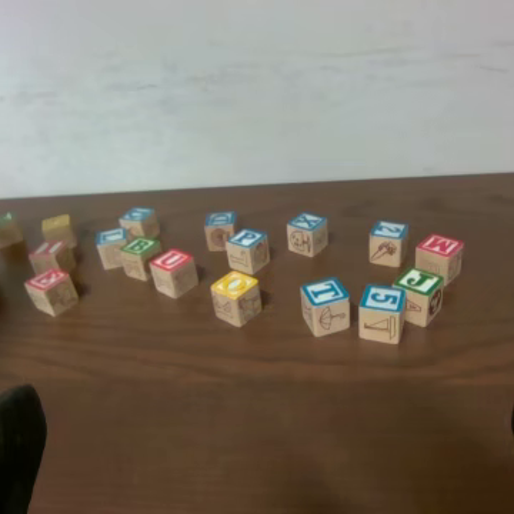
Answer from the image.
> Side of the red-faced cube located at (174, 271) with respect to the end effector: left or right? Use a full sentence.
In this image, the red-faced cube located at (174, 271) sits on the gripper's left.
> From the tips of the fingers, how far forward along the approach axis is the red-faced cube located at (174, 271)? Measure in metres. Use a full sentence.
In the pointing direction, the distance still to close between the jaws and the red-faced cube located at (174, 271) is 0.295 m.
